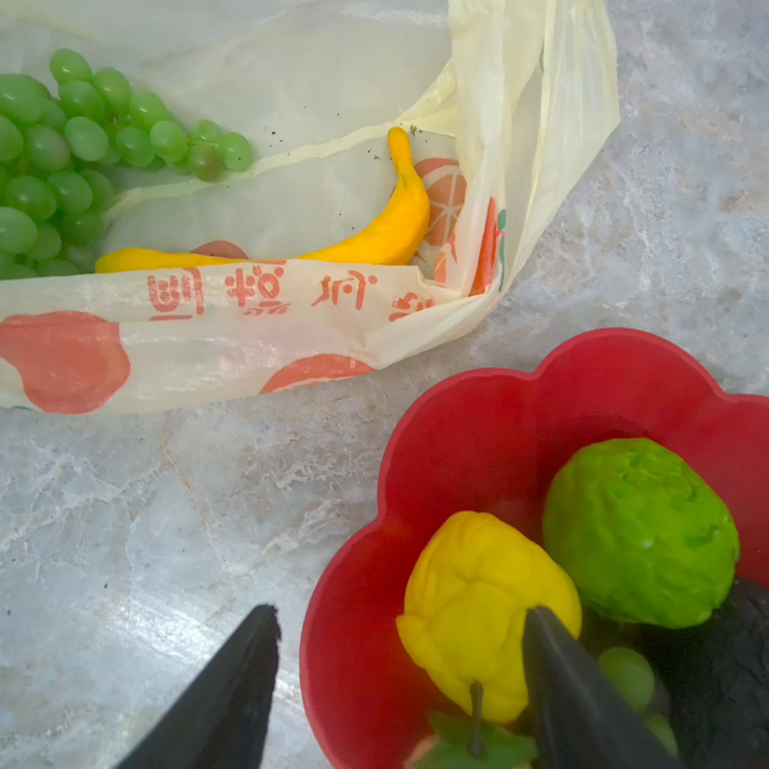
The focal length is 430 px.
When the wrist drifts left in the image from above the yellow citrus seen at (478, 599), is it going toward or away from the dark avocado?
away from
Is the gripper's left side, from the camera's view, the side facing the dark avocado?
no
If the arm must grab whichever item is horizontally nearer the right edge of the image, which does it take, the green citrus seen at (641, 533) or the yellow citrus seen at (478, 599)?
the green citrus
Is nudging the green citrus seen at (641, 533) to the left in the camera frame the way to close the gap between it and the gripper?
yes
